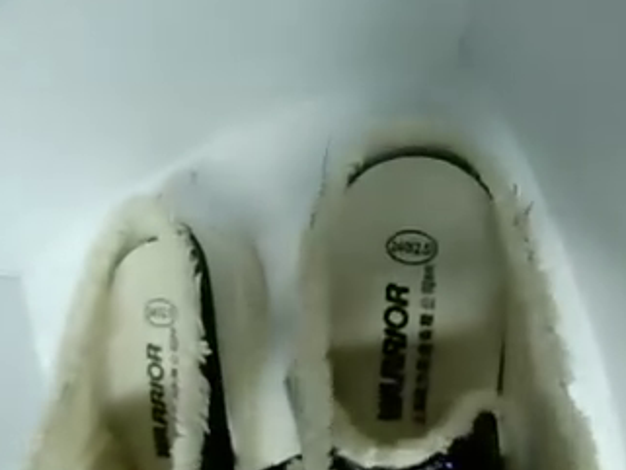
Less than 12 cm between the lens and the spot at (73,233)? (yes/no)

no

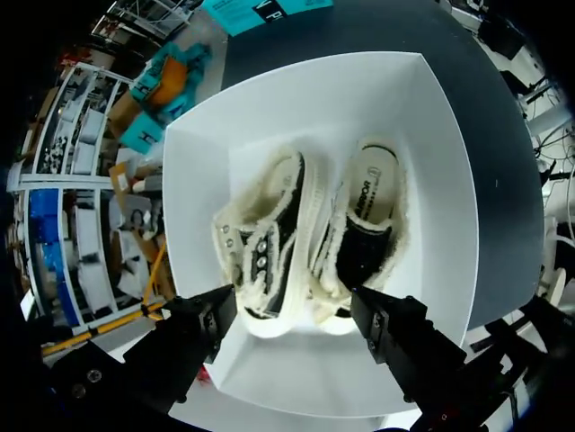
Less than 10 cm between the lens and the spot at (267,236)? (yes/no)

no

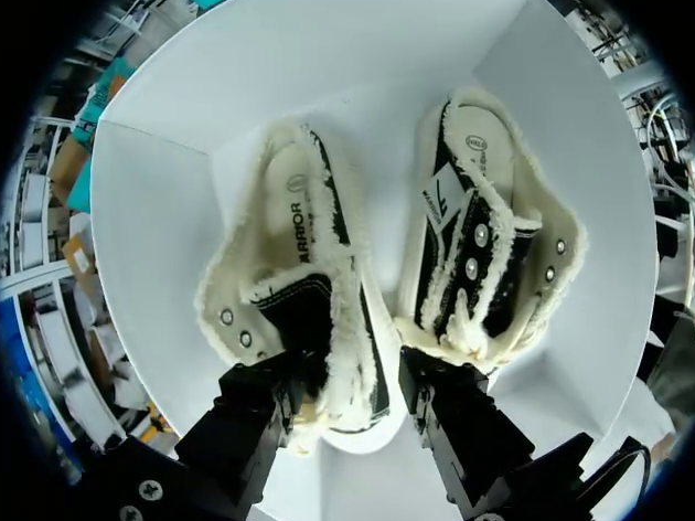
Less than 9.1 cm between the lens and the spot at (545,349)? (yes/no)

no

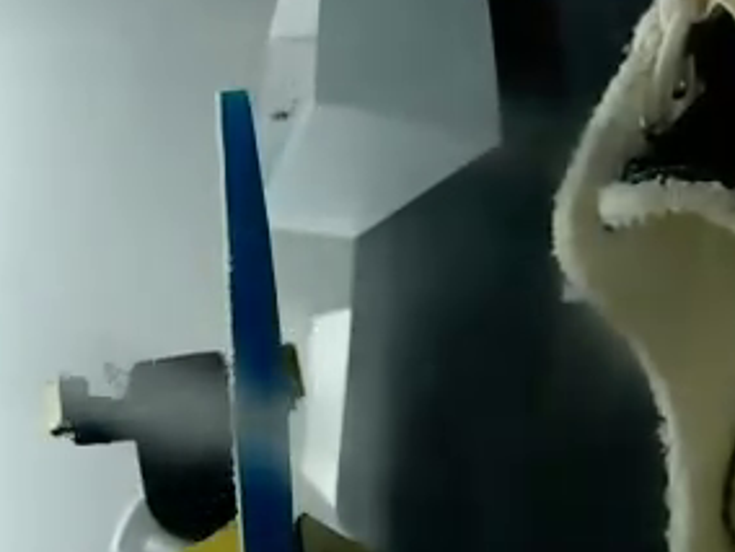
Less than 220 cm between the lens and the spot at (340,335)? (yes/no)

yes

